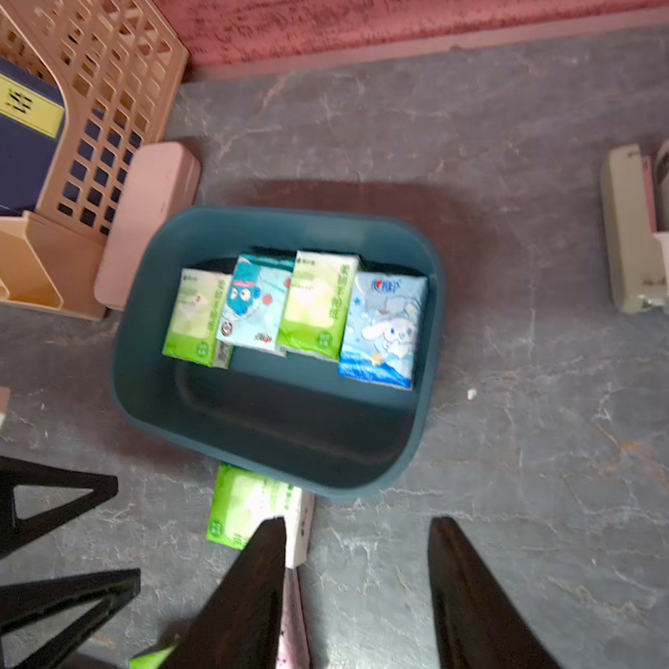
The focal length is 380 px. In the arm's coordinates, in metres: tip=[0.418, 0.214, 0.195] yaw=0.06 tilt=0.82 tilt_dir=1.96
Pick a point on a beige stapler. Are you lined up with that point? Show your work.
Beige stapler: pixel (649, 214)
Where the gripper would land if lowered straight down: (439, 485)
Error right in the picture: about 0.140 m
Error up in the picture: about 0.150 m
Picture right, in the arm's axes = (cos(yaw), sin(yaw)) = (cos(0.06), sin(0.06)) = (0.998, 0.060)
Picture up, in the arm's axes = (-sin(yaw), cos(yaw)) = (-0.060, 0.998)
Move = error right * picture right + error up * picture up = 0.140 * (0.998, 0.060) + 0.150 * (-0.060, 0.998) = (0.131, 0.158) m
Goal = tip + move = (0.418, 0.214) + (0.131, 0.158) = (0.549, 0.372) m
Distance to move = sqrt(0.131^2 + 0.158^2) = 0.205 m
Lined up (within 0.02 m)? 0.205 >= 0.02, so no
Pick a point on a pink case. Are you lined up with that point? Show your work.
Pink case: pixel (166, 170)
Where the gripper would land if lowered straight down: (439, 485)
Error right in the picture: about -0.242 m
Error up in the picture: about 0.267 m
Picture right, in the arm's axes = (cos(yaw), sin(yaw)) = (cos(0.06), sin(0.06)) = (0.998, 0.060)
Picture up, in the arm's axes = (-sin(yaw), cos(yaw)) = (-0.060, 0.998)
Move = error right * picture right + error up * picture up = -0.242 * (0.998, 0.060) + 0.267 * (-0.060, 0.998) = (-0.258, 0.252) m
Goal = tip + move = (0.418, 0.214) + (-0.258, 0.252) = (0.160, 0.466) m
Distance to move = sqrt((-0.258)^2 + 0.252^2) = 0.361 m
Lined up (within 0.02 m)? 0.361 >= 0.02, so no
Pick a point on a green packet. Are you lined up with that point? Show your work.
Green packet: pixel (322, 280)
Where the gripper would land if lowered straight down: (439, 485)
Error right in the picture: about -0.073 m
Error up in the picture: about 0.136 m
Picture right, in the arm's axes = (cos(yaw), sin(yaw)) = (cos(0.06), sin(0.06)) = (0.998, 0.060)
Picture up, in the arm's axes = (-sin(yaw), cos(yaw)) = (-0.060, 0.998)
Move = error right * picture right + error up * picture up = -0.073 * (0.998, 0.060) + 0.136 * (-0.060, 0.998) = (-0.081, 0.131) m
Goal = tip + move = (0.418, 0.214) + (-0.081, 0.131) = (0.337, 0.345) m
Distance to move = sqrt((-0.081)^2 + 0.131^2) = 0.154 m
Lined up (within 0.02 m)? 0.154 >= 0.02, so no
